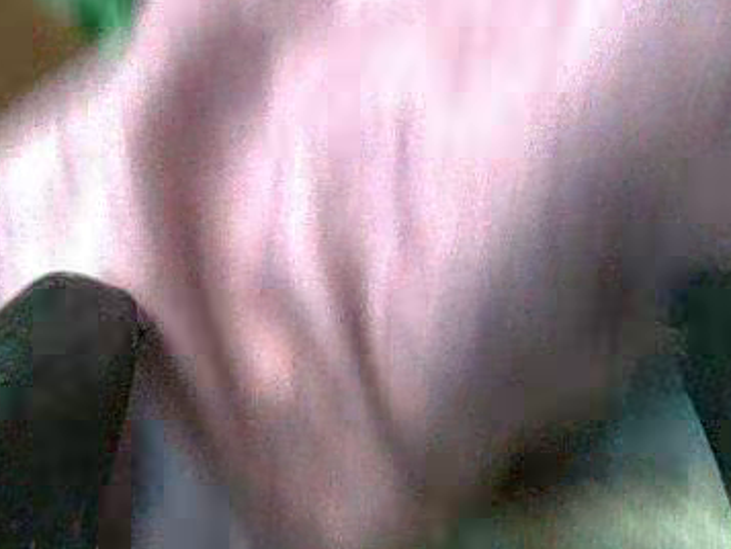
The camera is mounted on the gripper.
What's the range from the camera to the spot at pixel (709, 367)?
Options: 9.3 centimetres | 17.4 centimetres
9.3 centimetres
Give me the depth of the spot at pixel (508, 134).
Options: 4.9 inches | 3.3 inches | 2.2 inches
3.3 inches
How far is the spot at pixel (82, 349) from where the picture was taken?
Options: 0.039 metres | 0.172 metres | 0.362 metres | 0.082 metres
0.082 metres
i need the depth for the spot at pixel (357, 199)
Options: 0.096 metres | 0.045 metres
0.096 metres
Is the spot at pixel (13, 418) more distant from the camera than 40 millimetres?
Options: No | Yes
Yes
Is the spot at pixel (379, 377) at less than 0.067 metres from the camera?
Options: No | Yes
No
